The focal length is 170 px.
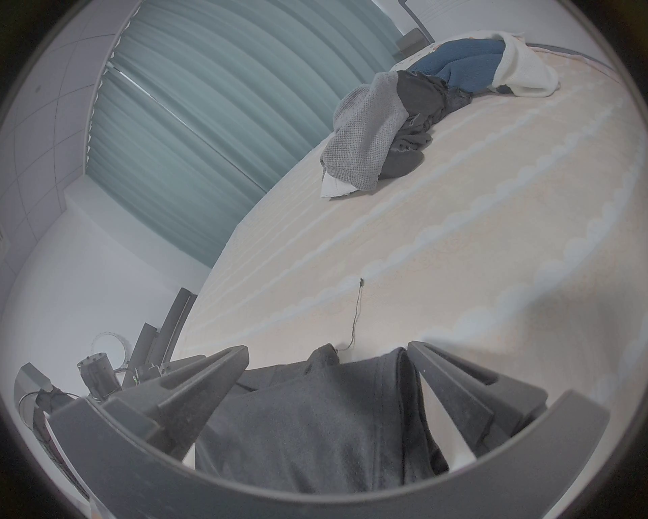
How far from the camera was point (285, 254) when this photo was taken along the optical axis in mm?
315

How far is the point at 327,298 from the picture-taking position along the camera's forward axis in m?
0.178

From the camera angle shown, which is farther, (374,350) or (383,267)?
(383,267)

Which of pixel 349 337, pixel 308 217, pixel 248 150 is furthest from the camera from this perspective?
pixel 248 150

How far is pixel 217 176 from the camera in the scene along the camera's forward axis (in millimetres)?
1413

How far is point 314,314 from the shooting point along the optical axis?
0.585 ft

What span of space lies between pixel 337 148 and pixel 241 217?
181.7cm

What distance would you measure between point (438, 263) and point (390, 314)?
0.053 metres

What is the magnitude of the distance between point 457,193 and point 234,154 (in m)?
1.691

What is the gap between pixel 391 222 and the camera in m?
0.175

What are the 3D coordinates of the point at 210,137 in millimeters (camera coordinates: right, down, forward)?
(-970, -1044, 1146)

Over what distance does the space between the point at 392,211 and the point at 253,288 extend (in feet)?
0.950

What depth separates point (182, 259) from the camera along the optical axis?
2079 mm

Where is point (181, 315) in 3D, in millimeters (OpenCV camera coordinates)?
(-1852, 727, 1837)

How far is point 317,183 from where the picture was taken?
432mm

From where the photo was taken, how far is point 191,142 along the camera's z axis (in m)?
1.144

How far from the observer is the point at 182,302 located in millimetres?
1915

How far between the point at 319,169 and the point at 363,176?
374 mm

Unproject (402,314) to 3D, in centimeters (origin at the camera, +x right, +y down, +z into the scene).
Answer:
(5.7, 3.9, 11.6)

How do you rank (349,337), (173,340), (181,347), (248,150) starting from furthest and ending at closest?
(173,340)
(248,150)
(181,347)
(349,337)

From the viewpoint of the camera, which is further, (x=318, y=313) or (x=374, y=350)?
(x=318, y=313)

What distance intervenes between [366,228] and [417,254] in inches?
3.02

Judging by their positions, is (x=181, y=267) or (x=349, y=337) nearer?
(x=349, y=337)
